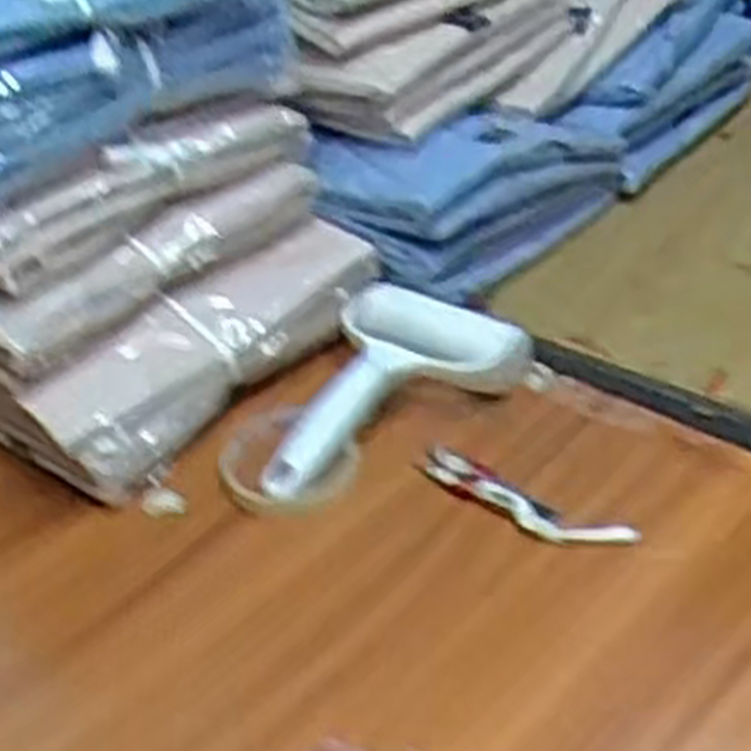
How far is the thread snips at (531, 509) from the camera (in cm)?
70.2
